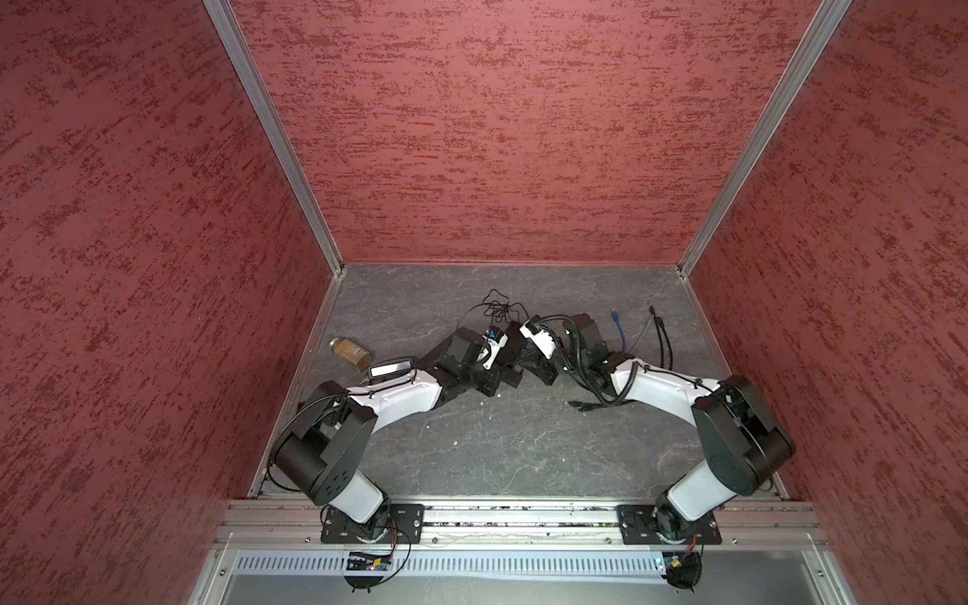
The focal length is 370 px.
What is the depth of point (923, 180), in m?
0.58
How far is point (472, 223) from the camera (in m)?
1.14
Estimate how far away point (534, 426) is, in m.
0.89
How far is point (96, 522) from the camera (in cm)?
51.3
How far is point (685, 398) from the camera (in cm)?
51.6
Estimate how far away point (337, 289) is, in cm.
120.7
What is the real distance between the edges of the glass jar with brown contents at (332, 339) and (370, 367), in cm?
13.4
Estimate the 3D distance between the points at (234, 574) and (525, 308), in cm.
88.7
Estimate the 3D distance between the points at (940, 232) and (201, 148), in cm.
126.6
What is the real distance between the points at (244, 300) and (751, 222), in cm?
127.3
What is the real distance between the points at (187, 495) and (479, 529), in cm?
54.7
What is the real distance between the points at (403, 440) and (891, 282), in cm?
99.9
